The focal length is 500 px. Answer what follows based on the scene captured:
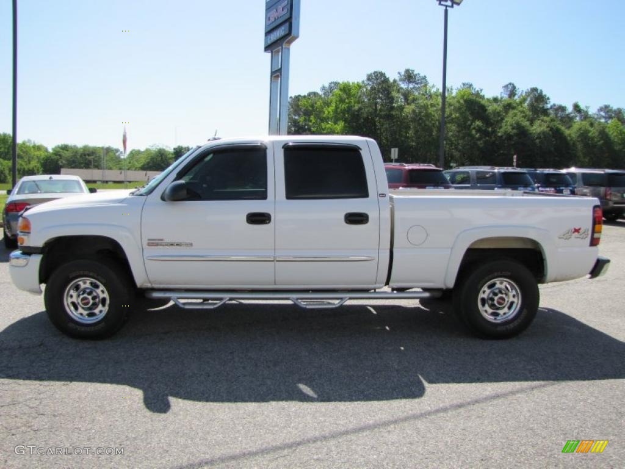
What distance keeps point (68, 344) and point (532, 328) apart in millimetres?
5027

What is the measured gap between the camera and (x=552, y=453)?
315 cm

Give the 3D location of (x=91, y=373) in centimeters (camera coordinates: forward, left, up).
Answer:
(431, 190, -119)

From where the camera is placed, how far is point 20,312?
604 centimetres

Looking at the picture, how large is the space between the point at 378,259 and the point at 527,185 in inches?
526

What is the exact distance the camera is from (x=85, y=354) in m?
4.73

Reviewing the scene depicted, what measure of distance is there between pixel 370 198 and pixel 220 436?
270 centimetres

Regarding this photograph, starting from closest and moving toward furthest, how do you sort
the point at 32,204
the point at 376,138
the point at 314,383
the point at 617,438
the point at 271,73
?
the point at 617,438
the point at 314,383
the point at 32,204
the point at 271,73
the point at 376,138

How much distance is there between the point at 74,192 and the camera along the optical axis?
1127 centimetres

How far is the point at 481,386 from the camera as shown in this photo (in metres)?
4.14

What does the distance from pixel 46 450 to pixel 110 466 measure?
1.62 ft

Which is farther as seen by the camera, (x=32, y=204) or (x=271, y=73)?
(x=271, y=73)

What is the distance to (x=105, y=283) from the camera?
16.4ft

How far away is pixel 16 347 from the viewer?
486cm

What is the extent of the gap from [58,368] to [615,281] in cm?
844

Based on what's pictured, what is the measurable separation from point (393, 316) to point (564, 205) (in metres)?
2.32

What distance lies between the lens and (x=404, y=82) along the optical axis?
74750 millimetres

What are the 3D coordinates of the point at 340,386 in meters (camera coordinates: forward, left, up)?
(4.11, -0.23, -1.25)

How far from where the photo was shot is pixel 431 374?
4406 millimetres

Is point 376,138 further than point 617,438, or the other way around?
point 376,138

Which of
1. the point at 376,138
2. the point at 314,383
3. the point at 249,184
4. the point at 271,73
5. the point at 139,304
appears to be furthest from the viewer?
the point at 376,138

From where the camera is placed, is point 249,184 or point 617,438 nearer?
point 617,438

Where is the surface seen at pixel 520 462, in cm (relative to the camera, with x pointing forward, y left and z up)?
(304, -126, -138)
